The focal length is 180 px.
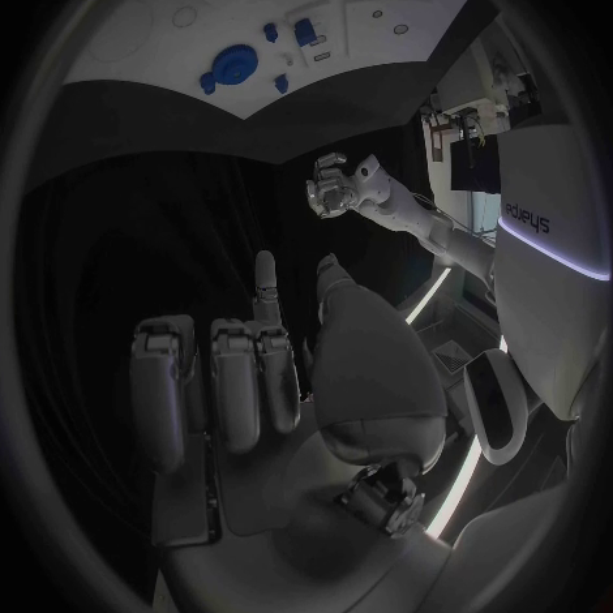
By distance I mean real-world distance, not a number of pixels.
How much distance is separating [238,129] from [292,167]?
0.55 m

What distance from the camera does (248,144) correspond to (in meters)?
0.41

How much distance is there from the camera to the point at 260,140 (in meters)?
0.41

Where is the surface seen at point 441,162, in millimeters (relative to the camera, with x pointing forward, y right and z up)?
(1920, 2147, 1807)

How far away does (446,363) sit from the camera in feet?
7.22

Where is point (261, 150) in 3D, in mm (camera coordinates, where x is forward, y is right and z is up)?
(493, -151, 426)

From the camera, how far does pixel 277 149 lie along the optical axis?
533 millimetres

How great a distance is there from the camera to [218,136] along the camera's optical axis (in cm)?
29.7

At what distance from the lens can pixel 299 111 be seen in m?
0.32

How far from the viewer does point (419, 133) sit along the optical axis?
1.13 m

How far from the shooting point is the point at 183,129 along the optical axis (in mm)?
210

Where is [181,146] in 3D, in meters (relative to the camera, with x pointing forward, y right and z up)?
(0.255, -0.266, 0.275)

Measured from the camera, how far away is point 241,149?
1.384ft
